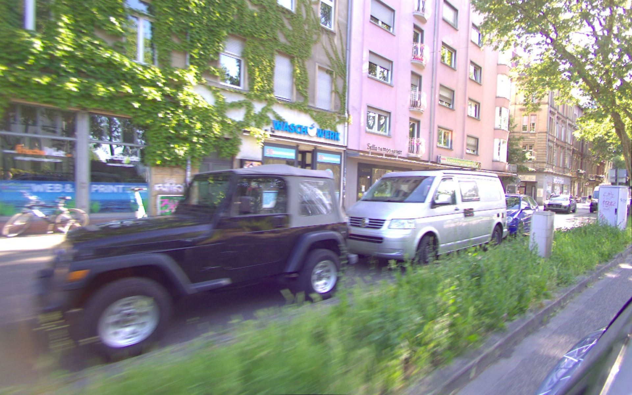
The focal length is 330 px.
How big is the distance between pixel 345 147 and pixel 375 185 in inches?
348

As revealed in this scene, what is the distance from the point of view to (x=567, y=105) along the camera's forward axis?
154 ft

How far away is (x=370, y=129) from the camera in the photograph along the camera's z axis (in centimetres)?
1741

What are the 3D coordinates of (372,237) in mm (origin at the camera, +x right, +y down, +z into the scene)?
(1143, 790, 6164)

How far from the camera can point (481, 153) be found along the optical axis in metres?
27.3

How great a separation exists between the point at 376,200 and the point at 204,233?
4169 mm

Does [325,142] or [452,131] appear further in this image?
[452,131]

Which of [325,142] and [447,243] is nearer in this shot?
[447,243]

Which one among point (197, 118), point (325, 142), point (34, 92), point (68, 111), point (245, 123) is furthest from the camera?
point (325, 142)

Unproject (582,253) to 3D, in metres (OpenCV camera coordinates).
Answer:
(5.76, 1.23, 6.95)

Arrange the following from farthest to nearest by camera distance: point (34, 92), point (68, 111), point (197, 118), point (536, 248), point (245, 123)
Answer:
point (245, 123) > point (197, 118) > point (68, 111) > point (34, 92) > point (536, 248)

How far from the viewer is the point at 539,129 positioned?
4052 centimetres

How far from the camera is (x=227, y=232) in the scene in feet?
12.1

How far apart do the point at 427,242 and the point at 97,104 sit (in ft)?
31.4

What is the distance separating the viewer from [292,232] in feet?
13.7

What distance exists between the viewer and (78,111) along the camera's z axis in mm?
9377

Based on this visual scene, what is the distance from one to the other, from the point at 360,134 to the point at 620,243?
11.0 meters

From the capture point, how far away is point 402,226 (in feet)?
19.7

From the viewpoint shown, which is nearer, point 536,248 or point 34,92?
point 536,248

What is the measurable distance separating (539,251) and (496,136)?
27.1m

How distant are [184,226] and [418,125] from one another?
20.1m

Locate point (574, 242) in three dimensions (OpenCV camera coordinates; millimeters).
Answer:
(6120, 1084, 7601)

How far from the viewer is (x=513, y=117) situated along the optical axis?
1433 inches
